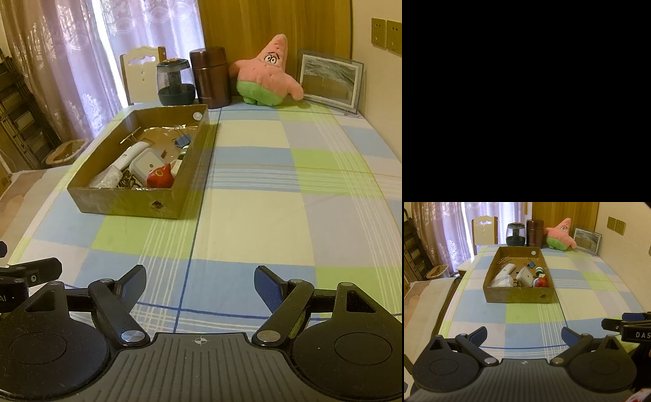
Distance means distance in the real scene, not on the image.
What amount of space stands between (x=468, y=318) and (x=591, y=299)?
0.434 meters

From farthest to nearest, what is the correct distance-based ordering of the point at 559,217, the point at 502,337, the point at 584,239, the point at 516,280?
the point at 584,239 → the point at 559,217 → the point at 516,280 → the point at 502,337

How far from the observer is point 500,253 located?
564 mm

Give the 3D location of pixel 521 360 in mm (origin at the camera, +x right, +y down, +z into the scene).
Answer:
(-2, 36, 60)

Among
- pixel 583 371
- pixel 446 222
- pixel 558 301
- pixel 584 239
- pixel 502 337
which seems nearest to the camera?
pixel 583 371

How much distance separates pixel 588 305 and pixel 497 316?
31.1 centimetres

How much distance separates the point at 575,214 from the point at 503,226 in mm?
1104

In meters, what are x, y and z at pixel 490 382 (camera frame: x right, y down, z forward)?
(-0.016, 0.039, 0.042)

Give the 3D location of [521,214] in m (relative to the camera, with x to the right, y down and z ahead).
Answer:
(-0.032, -1.151, 1.254)

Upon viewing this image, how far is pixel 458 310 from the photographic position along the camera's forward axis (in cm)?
33.7

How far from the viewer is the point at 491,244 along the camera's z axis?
2.421 ft

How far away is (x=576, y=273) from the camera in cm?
49.9

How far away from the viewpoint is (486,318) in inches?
12.71

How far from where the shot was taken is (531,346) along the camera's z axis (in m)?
0.269

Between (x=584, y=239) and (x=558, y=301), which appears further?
(x=584, y=239)

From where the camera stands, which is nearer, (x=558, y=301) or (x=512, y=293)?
(x=512, y=293)

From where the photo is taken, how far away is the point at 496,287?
1.052ft

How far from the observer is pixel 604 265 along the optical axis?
1.945 ft

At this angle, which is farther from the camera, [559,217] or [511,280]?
[559,217]

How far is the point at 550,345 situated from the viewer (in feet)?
0.887

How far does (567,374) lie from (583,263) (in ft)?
2.209

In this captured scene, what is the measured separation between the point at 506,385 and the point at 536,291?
0.298m

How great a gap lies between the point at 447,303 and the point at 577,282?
2.960 feet
